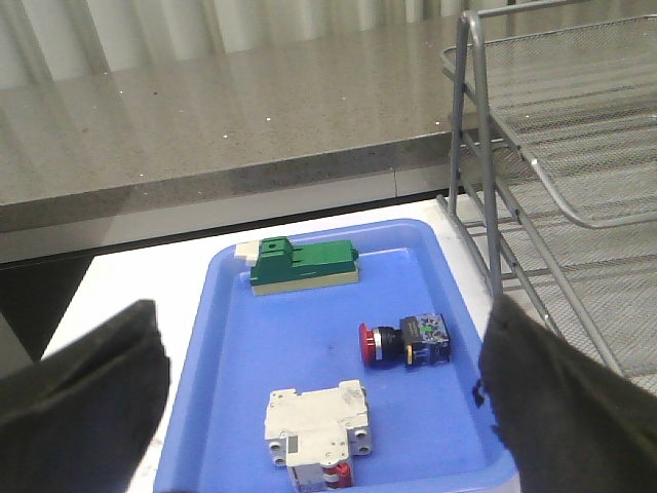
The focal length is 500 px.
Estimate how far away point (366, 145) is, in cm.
63.3
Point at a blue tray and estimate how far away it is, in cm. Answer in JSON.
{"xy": [257, 344], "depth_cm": 49.7}
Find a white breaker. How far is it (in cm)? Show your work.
Pixel: (315, 430)
Edges: (268, 444), (368, 430)
Apparent size = sqrt((368 - 268)**2 + (444 - 430)**2) = 101 px
Real size ~ 7.4 cm
Depth = focal length * real size / apparent size = 500 * 7.4 / 101 = 36.6 cm
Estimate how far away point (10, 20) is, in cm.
114.3
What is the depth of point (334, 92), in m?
0.823
